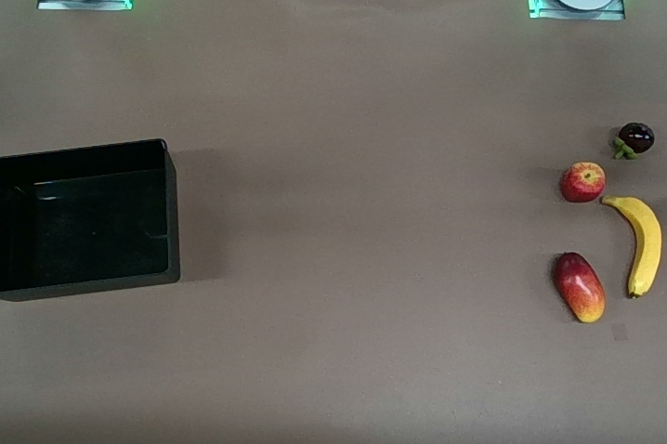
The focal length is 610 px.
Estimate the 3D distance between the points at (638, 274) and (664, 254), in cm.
5.9
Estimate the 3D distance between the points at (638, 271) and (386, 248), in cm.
43.7
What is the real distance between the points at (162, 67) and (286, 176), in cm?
34.7
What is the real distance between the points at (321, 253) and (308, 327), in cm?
13.5
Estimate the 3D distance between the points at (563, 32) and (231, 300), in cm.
85.2
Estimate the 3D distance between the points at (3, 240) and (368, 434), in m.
0.72
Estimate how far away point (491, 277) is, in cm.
107.7
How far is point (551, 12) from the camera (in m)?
1.26
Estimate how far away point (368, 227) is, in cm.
110.4
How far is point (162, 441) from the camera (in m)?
0.98
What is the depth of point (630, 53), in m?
1.22
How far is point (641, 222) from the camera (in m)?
1.08
